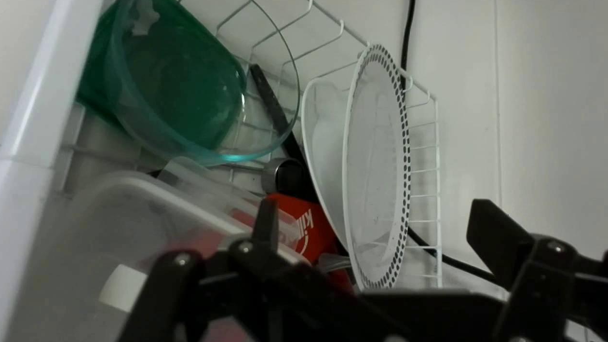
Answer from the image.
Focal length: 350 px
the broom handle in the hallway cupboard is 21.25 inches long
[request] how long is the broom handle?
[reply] 21.25 inches
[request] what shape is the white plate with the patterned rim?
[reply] round and flat
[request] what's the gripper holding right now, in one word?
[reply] nothing
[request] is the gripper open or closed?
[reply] it's open
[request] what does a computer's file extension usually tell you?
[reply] the type of file
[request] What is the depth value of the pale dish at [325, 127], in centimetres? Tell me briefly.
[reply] Maybe 38.8 cm.
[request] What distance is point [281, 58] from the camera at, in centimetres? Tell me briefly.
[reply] Roughly 39.9 cm.
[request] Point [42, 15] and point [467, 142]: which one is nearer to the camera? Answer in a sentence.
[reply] Point [42, 15] is closer.
